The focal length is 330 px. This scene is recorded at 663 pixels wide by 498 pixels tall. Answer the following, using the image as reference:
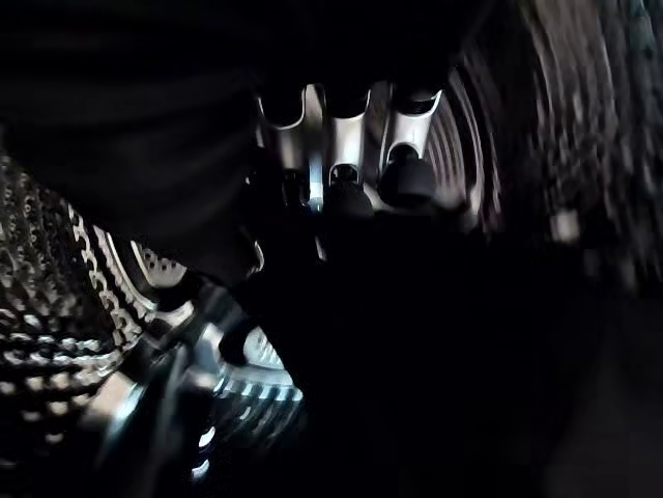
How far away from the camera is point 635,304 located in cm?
6.5

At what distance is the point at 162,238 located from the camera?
60 millimetres

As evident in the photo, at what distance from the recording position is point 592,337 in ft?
0.205

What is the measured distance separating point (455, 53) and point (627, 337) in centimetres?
6.2

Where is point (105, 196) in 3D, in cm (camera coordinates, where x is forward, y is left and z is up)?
(4.9, 3.1, 1.0)

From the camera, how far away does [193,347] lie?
146 millimetres

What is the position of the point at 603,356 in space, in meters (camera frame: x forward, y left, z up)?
(0.061, -0.053, -0.017)

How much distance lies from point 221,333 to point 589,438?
0.134 metres

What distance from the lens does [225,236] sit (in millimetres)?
69

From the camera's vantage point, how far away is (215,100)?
0.151 ft

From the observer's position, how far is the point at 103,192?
0.158 feet

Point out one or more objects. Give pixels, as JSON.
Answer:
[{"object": "dark laundry", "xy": [415, 343]}, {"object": "perforated drum", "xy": [63, 270]}]

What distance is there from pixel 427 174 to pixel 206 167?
2.81 inches

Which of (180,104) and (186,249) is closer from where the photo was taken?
(180,104)

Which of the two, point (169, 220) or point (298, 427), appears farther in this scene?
point (298, 427)

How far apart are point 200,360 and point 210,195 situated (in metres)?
0.102

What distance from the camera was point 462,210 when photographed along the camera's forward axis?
169 mm

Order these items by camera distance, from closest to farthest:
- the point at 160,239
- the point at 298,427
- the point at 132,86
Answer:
the point at 132,86, the point at 160,239, the point at 298,427
